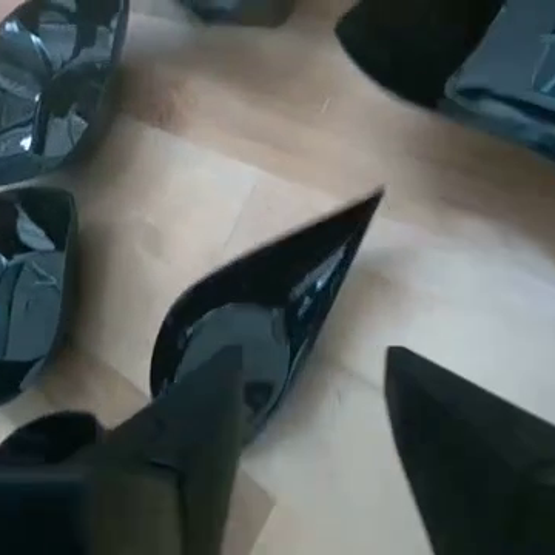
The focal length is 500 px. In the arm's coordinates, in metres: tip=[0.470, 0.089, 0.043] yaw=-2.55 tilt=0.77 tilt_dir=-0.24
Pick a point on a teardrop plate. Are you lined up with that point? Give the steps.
Teardrop plate: at (252, 316)
Spot straight below the gripper: (372, 364)
Error right in the picture ≈ -0.024 m
Error up in the picture ≈ 0.013 m
Picture right, in the arm's axes = (cos(yaw), sin(yaw)) = (cos(-2.55), sin(-2.55)) = (-0.830, -0.558)
Picture up, in the arm's axes = (-sin(yaw), cos(yaw)) = (0.558, -0.830)
Move = error right × picture right + error up × picture up = -0.024 × (-0.830, -0.558) + 0.013 × (0.558, -0.830) = (0.027, 0.003) m
Target = tip + move = (0.470, 0.089) + (0.027, 0.003) = (0.497, 0.092) m
Distance to move = √(0.027² + 0.003²) = 0.027 m
Lined up (within 0.02 m)? 0.027 ≥ 0.02, so no
